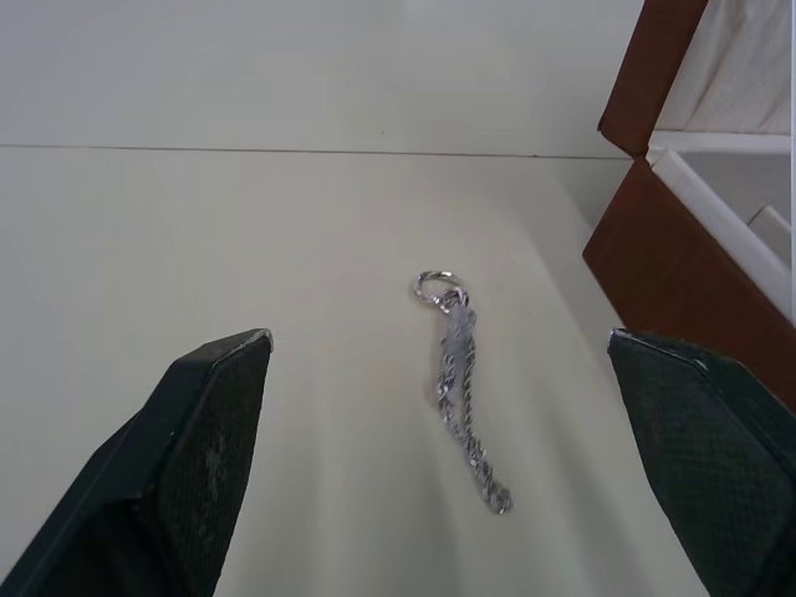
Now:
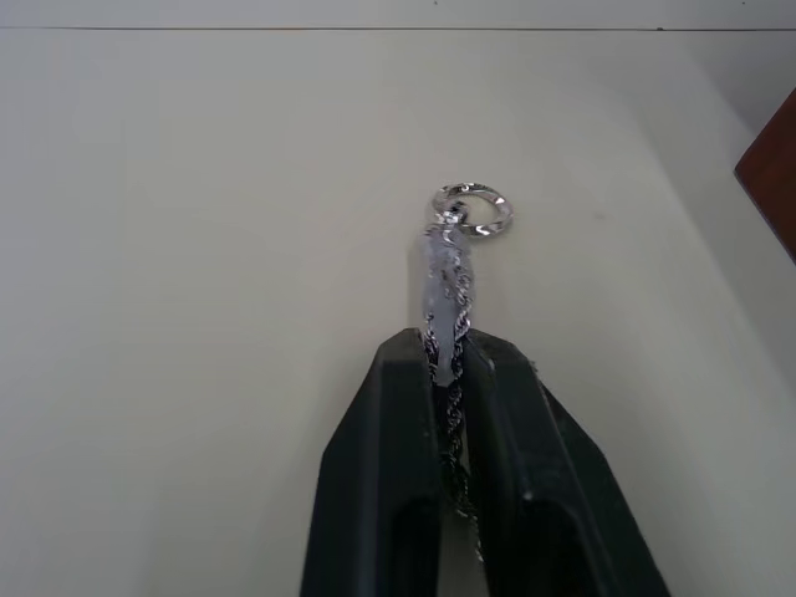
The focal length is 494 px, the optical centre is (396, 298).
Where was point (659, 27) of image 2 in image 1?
[534, 154]
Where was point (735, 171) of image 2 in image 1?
[582, 254]
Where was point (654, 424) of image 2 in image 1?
[539, 411]
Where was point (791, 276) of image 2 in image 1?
[615, 320]
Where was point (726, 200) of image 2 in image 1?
[577, 273]
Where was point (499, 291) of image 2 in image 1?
[441, 337]
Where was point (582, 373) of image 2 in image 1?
[495, 384]
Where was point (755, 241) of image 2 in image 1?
[594, 299]
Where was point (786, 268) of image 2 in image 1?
[612, 314]
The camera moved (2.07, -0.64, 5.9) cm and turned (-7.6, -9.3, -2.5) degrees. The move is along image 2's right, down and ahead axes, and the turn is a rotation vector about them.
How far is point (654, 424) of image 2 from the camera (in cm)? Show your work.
Match in image 1: (539, 411)
Lens distortion: small
Without the rotation = (539, 411) rotated by (7.6, 9.3, 2.5) degrees = (623, 356)
Parallax in y = 356 − 424 = -68 px
Pixels from centre = 356 − 298 = 58 px
Depth = (focal length × move down − pixels from centre × move ahead) ÷ parallax = (494 × (-0.64) − 58 × 5.9) ÷ (-68) = (-316.16 − 342.2) ÷ (-68) = -658.36 ÷ (-68) = 9.7 cm
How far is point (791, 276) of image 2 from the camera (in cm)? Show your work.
Match in image 1: (615, 320)
Lens distortion: small
Without the rotation = (615, 320) rotated by (7.6, 9.3, 2.5) degrees = (720, 266)
Parallax in x = 720 − 791 = -71 px
Pixels from centre = 720 − 396 = 324 px
Depth = (focal length × move right − pixels from centre × move ahead) ÷ parallax = (494 × 2.07 − 324 × 5.9) ÷ (-71) = (1022.58 − 1911.6) ÷ (-71) = -889.02 ÷ (-71) = 12.5 cm
